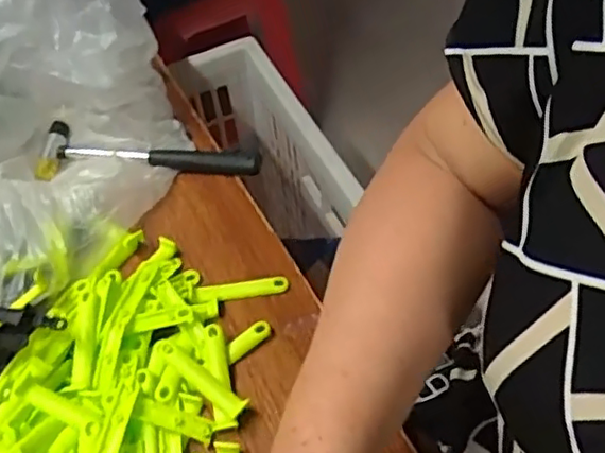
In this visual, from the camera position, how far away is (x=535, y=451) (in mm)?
270

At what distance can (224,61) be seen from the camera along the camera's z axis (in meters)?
1.045

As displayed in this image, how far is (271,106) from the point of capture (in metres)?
1.115

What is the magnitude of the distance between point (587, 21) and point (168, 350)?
1.092 feet

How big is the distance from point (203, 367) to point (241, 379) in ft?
0.093

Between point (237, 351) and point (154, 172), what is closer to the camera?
point (237, 351)

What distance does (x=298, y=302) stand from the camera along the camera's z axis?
0.506m

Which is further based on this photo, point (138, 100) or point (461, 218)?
point (138, 100)

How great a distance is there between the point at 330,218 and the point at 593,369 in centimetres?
73.7

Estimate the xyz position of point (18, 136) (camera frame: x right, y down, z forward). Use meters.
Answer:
(-0.265, -0.084, 0.606)

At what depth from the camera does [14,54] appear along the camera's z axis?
0.562 meters

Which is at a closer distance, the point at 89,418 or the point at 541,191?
the point at 541,191

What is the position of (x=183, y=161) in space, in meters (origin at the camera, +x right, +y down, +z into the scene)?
(-0.107, -0.058, 0.590)

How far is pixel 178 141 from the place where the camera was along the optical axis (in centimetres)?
60.6

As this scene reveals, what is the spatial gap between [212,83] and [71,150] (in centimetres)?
48.0

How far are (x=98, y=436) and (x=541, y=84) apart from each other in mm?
325

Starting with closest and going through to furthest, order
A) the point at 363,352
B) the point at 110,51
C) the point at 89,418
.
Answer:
1. the point at 363,352
2. the point at 89,418
3. the point at 110,51

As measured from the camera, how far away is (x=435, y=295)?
35.8cm

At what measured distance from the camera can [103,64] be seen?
0.546 m

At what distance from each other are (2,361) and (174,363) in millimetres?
121

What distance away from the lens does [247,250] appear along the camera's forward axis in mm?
545

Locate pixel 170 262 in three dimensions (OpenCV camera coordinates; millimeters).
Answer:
(-104, 28, 516)

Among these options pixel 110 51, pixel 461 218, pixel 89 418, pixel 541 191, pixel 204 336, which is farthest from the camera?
pixel 110 51
